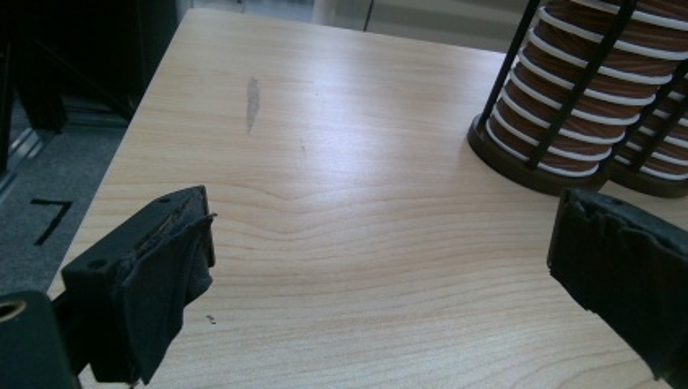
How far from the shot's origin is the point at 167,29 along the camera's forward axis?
1.225 metres

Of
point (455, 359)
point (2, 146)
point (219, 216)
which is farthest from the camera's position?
point (2, 146)

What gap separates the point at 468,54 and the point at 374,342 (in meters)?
0.481

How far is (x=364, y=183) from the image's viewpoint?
21.7cm

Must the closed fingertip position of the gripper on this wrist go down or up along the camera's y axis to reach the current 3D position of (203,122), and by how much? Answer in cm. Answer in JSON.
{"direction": "up", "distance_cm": 5.6}

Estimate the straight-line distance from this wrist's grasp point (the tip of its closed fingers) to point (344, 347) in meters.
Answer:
0.056

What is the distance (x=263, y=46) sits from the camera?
1.204 ft

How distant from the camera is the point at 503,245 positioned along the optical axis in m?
0.197

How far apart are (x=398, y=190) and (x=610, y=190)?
0.592 ft

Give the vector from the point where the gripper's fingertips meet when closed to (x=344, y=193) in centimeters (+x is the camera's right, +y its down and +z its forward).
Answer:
(-0.9, -0.8, 9.3)

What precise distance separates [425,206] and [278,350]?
122 mm

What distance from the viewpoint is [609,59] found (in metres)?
0.196

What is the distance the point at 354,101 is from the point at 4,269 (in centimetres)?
96.0

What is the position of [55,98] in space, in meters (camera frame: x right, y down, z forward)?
(-0.934, -0.314, 1.132)

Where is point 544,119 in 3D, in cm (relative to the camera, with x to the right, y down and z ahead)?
(13.1, -5.0, 23.0)

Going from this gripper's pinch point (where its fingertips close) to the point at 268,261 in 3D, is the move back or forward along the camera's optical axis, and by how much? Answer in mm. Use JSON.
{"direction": "forward", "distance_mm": 45}

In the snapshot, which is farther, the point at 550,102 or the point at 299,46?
the point at 299,46

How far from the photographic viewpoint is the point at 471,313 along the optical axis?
158 millimetres

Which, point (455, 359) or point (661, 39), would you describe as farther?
point (661, 39)

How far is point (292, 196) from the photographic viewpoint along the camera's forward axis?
19.6cm

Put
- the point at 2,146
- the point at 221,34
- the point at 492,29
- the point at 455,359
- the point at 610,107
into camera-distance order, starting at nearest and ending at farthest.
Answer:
1. the point at 455,359
2. the point at 610,107
3. the point at 221,34
4. the point at 2,146
5. the point at 492,29

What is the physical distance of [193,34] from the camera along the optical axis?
0.356m

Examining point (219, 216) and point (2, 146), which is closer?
point (219, 216)

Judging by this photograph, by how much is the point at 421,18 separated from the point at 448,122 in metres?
1.502

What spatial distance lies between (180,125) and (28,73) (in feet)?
3.887

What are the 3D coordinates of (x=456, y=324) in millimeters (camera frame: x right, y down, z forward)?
(49, 56, 152)

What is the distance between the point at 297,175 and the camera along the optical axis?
0.211 m
